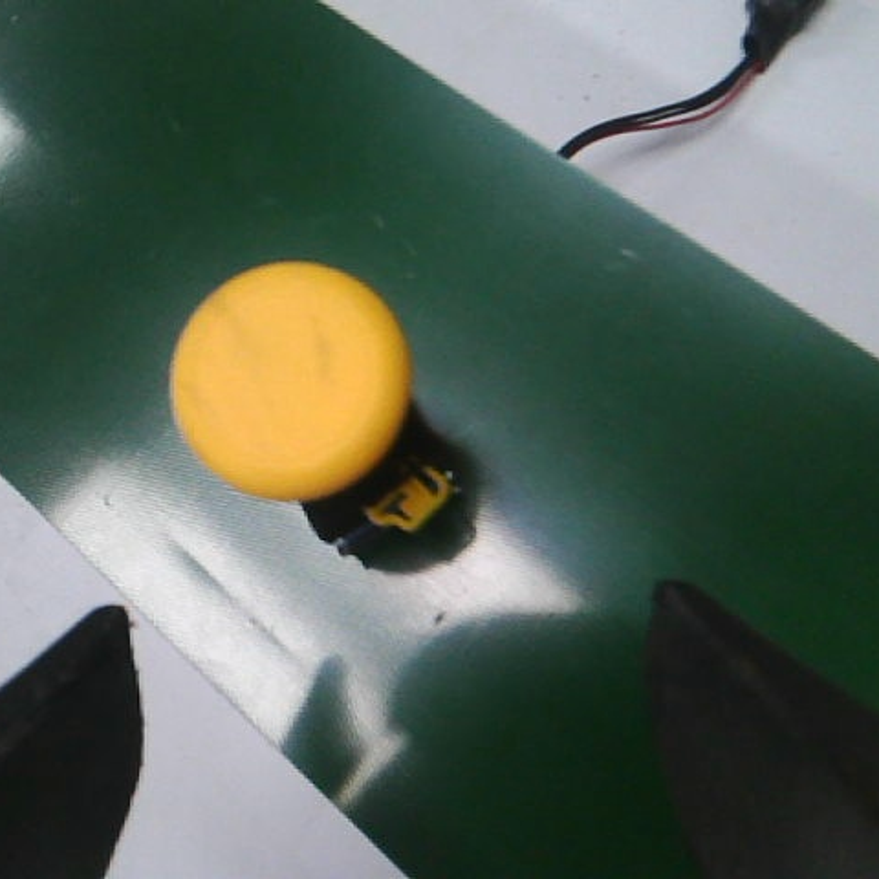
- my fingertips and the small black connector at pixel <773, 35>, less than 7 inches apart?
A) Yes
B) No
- B
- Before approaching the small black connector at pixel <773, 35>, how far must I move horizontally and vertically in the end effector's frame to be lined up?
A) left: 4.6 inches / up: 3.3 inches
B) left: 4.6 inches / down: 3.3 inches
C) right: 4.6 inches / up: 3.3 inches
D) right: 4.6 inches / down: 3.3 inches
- C
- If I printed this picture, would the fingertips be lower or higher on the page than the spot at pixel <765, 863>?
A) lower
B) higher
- B
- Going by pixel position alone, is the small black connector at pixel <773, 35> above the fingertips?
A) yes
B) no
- A
